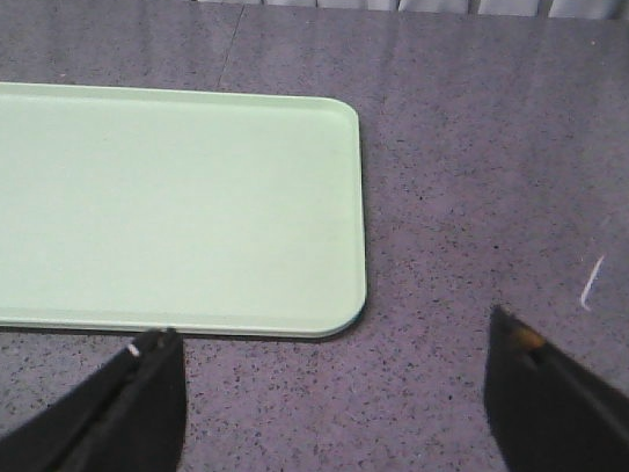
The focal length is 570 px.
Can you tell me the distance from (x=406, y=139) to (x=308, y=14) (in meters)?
0.273

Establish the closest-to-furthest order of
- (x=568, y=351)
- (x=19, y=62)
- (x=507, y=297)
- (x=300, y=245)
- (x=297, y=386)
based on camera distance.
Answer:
(x=297, y=386) < (x=568, y=351) < (x=507, y=297) < (x=300, y=245) < (x=19, y=62)

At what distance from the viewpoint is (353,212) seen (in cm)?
42.6

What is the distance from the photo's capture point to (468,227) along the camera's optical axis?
1.386ft

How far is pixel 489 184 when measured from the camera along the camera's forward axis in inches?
18.11

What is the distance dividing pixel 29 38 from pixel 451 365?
1.823ft

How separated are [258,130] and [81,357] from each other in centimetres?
24.7

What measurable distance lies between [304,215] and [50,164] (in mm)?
209

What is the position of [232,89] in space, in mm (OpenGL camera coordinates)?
(-80, 142, -552)

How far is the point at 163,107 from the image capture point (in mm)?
521

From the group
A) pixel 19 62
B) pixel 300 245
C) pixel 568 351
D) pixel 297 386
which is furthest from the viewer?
pixel 19 62

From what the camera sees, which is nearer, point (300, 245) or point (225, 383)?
point (225, 383)

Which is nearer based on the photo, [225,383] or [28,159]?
[225,383]

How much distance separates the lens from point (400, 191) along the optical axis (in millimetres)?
449

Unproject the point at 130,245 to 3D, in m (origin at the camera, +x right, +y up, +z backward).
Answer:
(-0.127, -0.006, -0.397)

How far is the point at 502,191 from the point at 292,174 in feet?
0.551

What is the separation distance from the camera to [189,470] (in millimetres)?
293

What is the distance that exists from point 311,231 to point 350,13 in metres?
0.390

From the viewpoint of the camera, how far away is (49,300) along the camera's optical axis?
0.362 metres

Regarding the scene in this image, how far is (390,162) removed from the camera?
1.562 feet

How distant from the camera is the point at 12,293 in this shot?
36.5cm

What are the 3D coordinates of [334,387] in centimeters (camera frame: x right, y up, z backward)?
(1.1, -8.5, -32.7)
